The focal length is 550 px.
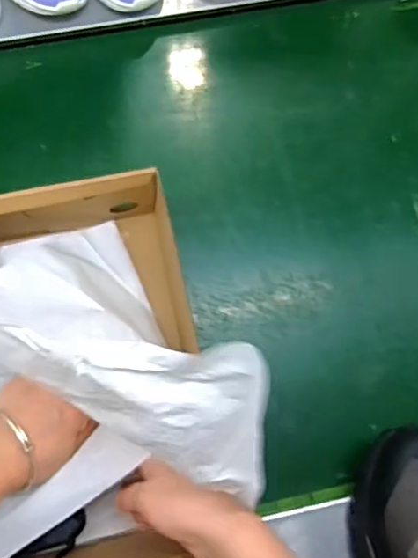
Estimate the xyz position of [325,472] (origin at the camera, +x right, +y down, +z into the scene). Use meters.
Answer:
(0.114, 0.194, 0.609)

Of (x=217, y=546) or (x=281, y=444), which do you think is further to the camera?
(x=281, y=444)

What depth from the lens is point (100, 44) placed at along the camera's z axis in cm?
64.4

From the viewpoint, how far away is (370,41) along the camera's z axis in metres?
0.688

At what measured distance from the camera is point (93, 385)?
12.16 inches

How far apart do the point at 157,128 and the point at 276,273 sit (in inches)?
8.58

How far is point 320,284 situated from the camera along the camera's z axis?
63.3 cm

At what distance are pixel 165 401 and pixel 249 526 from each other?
0.148 meters

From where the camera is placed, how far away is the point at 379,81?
68.3 centimetres

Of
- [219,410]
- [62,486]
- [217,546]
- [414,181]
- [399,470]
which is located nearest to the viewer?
[219,410]

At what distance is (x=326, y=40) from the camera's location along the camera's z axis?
679mm

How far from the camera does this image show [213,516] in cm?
41.7

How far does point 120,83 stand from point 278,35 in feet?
0.678

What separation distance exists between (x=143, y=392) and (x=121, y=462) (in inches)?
6.77

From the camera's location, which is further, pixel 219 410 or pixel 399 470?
pixel 399 470

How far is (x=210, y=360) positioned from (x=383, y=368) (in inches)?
15.14

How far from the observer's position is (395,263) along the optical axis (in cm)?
65.6

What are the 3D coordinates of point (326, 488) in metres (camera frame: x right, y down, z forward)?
(0.113, 0.206, 0.598)

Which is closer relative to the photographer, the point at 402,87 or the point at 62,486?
the point at 62,486

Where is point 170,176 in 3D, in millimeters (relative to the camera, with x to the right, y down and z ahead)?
(-48, -121, 638)

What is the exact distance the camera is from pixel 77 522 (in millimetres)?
506

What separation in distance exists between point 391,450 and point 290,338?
0.138m

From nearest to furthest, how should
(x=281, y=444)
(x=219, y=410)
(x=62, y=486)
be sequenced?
1. (x=219, y=410)
2. (x=62, y=486)
3. (x=281, y=444)
